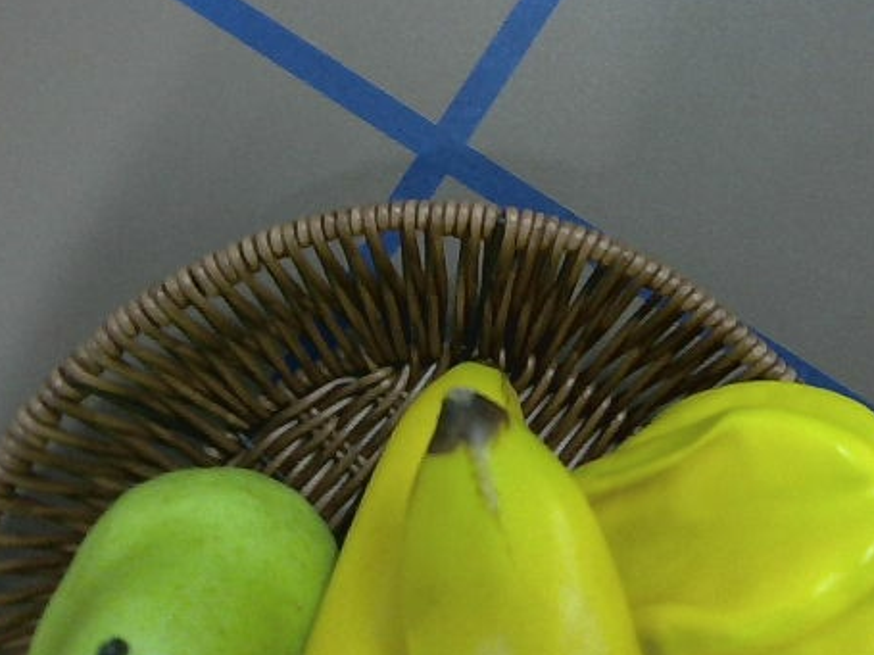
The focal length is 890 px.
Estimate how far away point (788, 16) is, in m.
0.253
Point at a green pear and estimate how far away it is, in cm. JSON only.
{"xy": [204, 567], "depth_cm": 17.7}
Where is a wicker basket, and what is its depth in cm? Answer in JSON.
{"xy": [277, 356], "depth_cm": 22.0}
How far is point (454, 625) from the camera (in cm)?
13.6
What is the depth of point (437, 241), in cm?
20.8
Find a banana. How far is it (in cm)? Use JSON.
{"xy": [508, 573], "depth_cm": 13.6}
